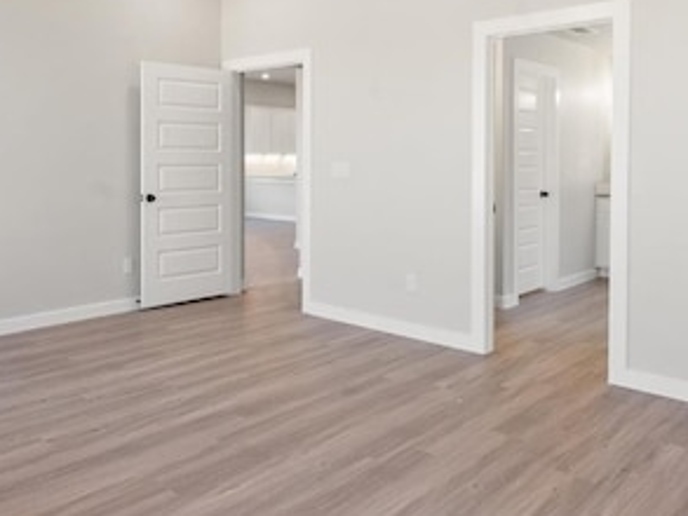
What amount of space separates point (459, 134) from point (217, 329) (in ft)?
7.72

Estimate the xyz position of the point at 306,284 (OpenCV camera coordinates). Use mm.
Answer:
(-345, 205, 5557)

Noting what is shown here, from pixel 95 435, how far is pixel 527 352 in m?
2.83

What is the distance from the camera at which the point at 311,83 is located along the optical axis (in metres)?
5.23

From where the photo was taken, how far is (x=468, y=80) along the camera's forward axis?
4369 millimetres

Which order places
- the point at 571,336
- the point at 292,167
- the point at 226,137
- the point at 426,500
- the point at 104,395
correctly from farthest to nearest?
the point at 292,167 > the point at 226,137 > the point at 571,336 > the point at 104,395 > the point at 426,500

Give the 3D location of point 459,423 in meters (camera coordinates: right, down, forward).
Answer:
(0.55, 0.80, 3.38)

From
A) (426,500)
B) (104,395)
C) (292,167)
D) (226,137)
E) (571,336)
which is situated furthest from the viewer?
(292,167)

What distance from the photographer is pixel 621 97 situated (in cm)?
375

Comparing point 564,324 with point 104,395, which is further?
point 564,324

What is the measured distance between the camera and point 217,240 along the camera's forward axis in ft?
19.6

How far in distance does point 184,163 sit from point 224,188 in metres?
0.51

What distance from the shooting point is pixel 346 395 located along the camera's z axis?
146 inches

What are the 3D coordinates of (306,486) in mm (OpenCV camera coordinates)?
(-166, 898, 2716)

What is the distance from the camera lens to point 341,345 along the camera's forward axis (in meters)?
4.67

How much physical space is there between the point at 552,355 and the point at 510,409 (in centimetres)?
108

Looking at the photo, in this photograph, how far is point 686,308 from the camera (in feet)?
12.2

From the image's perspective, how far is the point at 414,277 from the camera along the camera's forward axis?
4.88 m

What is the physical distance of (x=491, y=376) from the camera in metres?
4.09

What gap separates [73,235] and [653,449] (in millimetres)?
4186

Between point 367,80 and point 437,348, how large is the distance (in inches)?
82.1

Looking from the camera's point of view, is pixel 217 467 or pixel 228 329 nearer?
pixel 217 467

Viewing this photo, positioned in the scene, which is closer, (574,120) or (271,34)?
(271,34)
